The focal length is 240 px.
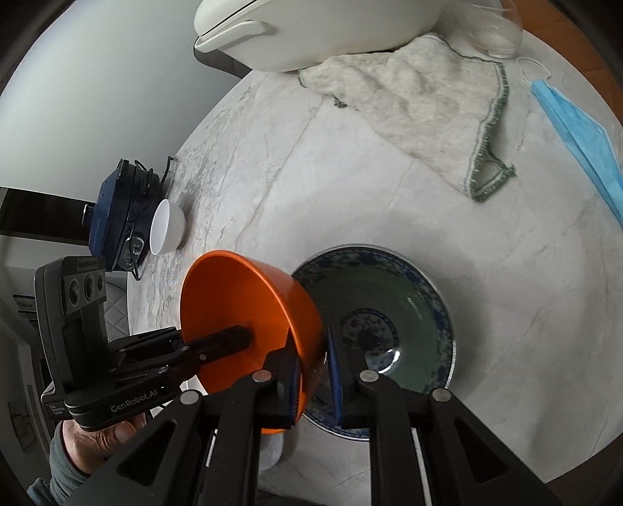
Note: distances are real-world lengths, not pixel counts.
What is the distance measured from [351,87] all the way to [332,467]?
419 millimetres

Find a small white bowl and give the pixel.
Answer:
(166, 228)

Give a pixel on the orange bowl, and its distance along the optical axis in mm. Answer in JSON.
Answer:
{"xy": [241, 295], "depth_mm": 166}

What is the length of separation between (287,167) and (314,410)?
0.267 metres

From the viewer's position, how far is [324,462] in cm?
21.2

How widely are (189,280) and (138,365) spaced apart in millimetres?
70

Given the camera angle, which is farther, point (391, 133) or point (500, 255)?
point (391, 133)

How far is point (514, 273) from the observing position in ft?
0.449

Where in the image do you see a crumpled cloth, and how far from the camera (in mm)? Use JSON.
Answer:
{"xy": [409, 101], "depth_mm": 174}

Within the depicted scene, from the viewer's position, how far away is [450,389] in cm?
15.6

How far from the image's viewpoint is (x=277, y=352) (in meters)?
0.096

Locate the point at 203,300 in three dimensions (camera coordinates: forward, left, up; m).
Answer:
(0.161, 0.079, -0.022)

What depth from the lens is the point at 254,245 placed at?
29.7 centimetres

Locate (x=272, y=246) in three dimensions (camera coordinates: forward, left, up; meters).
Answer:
(0.277, 0.047, 0.027)

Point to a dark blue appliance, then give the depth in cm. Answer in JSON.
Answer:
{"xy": [113, 217], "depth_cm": 40.5}

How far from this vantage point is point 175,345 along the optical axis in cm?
16.8

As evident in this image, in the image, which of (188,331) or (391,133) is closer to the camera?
(188,331)

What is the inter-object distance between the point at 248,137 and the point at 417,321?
35.8 centimetres

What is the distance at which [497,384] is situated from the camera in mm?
134

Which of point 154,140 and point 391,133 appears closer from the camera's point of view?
point 391,133

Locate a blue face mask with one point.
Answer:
(576, 132)

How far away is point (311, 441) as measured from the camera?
22.5 cm

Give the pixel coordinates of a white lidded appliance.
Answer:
(311,30)
